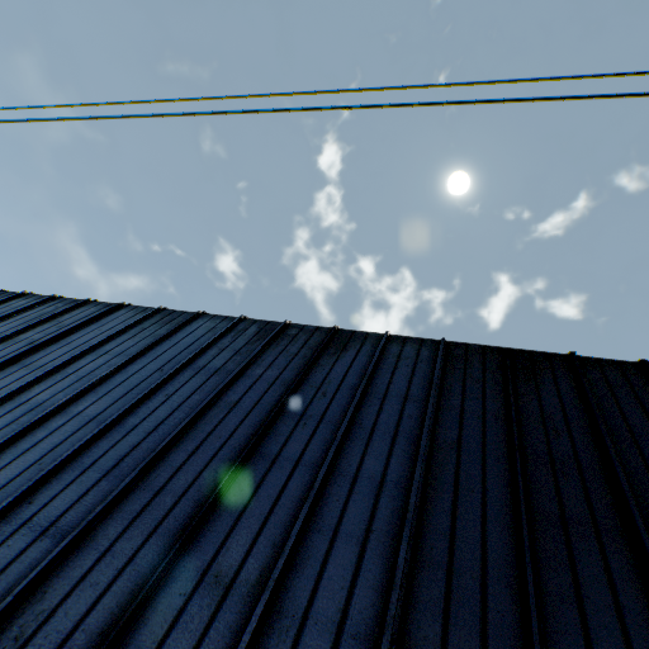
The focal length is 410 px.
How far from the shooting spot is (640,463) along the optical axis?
6.27 m

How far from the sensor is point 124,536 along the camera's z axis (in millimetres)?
5427

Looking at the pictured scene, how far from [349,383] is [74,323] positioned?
8800 millimetres

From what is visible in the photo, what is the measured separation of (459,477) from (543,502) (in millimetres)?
1186

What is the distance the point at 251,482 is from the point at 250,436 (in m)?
1.11

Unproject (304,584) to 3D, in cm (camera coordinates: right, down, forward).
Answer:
(-24, 319, 470)

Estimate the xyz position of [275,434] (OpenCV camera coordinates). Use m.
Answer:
(-0.89, 2.04, 7.27)

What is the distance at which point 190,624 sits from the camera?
4.34 m

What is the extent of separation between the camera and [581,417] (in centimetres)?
736

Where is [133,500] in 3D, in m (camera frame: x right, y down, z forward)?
(-2.90, 2.70, 6.01)

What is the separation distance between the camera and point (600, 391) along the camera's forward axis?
26.5ft

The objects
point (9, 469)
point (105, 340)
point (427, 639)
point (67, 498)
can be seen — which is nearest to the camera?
point (427, 639)

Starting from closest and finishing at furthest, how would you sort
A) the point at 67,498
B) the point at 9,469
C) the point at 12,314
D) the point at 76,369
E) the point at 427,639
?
the point at 427,639 < the point at 67,498 < the point at 9,469 < the point at 76,369 < the point at 12,314

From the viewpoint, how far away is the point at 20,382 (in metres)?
9.28

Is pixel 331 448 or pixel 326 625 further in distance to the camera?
pixel 331 448

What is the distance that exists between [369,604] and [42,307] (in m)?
13.8

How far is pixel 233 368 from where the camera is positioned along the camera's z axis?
9480 mm

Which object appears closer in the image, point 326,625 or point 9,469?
point 326,625

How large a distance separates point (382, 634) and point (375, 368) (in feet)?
18.4

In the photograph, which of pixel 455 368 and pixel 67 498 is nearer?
pixel 67 498

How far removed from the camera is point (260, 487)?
6138mm

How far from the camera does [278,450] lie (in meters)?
6.88

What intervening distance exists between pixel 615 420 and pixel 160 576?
25.9ft
